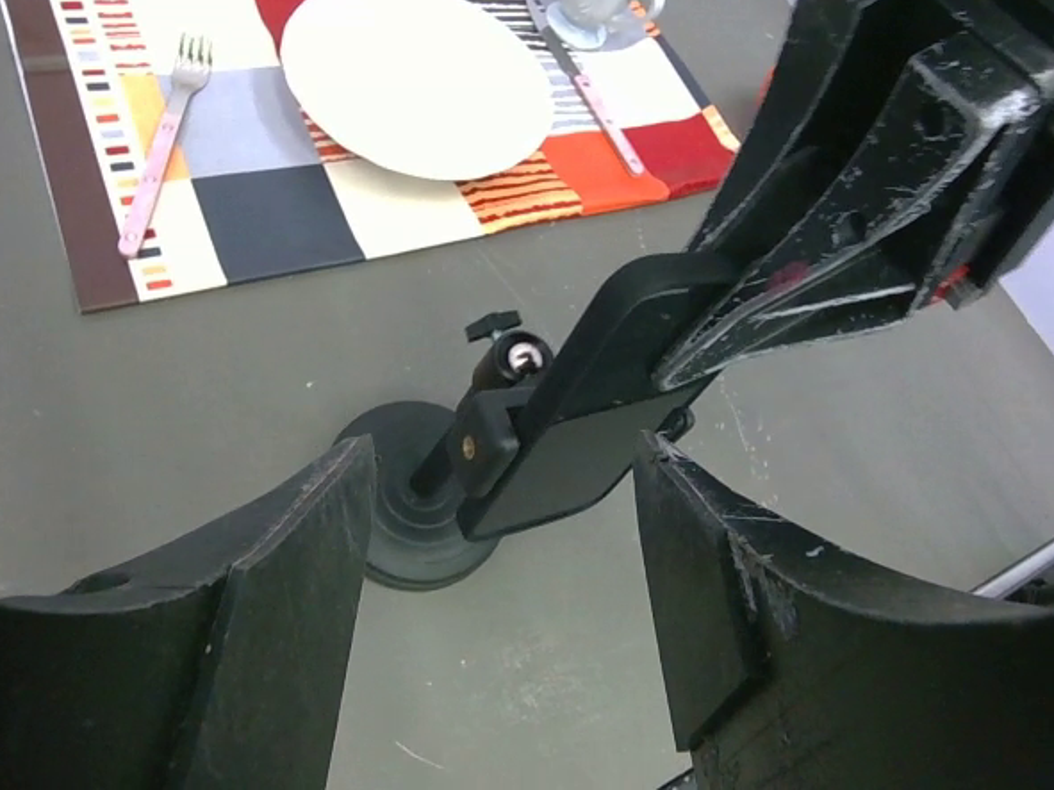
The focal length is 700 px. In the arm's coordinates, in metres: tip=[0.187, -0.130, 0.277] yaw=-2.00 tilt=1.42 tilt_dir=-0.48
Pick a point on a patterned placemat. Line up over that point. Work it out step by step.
Patterned placemat: pixel (264, 200)
Where the gripper would land: (349, 644)
Error right in the image ≈ -0.091 m
Error up in the image ≈ 0.277 m
Image right, in the arm's axes = (cos(yaw), sin(yaw)) = (cos(-2.00), sin(-2.00)) = (-0.416, -0.909)
Image up, in the arm's axes = (-sin(yaw), cos(yaw)) = (0.909, -0.416)
Move = error right * image right + error up * image up = -0.091 * (-0.416, -0.909) + 0.277 * (0.909, -0.416) = (0.290, -0.033) m
New position = tip + move = (0.187, -0.130) + (0.290, -0.033) = (0.477, -0.163) m
Length of the move = sqrt(0.290^2 + (-0.033)^2) = 0.292 m
Lined up to begin with (within 0.02 m)? 0.292 >= 0.02, so no
